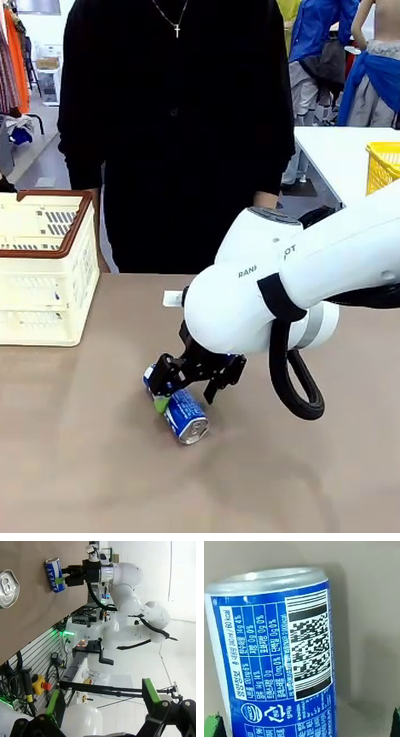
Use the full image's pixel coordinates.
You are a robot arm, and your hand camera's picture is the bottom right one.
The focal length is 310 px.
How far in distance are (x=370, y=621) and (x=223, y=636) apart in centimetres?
7.0

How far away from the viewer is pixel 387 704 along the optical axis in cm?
16.2

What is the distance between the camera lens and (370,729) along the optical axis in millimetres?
170

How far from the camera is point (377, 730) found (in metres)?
0.169

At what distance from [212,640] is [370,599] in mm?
74

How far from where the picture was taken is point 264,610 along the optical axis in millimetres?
113

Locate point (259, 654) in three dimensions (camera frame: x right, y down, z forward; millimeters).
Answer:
(-16, 6, 118)

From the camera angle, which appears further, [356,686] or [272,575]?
[356,686]

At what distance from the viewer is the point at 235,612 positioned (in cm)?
11.4

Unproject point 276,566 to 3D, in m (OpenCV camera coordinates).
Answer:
(-0.013, -0.037, 0.155)

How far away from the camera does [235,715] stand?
134mm

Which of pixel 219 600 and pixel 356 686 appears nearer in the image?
pixel 219 600

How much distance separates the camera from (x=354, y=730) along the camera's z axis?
174mm

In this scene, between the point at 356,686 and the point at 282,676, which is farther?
the point at 356,686

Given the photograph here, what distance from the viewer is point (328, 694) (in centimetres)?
13.6

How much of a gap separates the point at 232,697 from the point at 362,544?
8.9cm

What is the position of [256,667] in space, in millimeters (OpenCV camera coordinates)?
(-18, 11, 120)

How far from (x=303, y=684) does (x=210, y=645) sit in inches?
3.31

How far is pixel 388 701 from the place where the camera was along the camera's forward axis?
16.1 centimetres

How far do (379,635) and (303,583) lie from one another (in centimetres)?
5.5

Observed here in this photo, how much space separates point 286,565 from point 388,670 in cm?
7.4
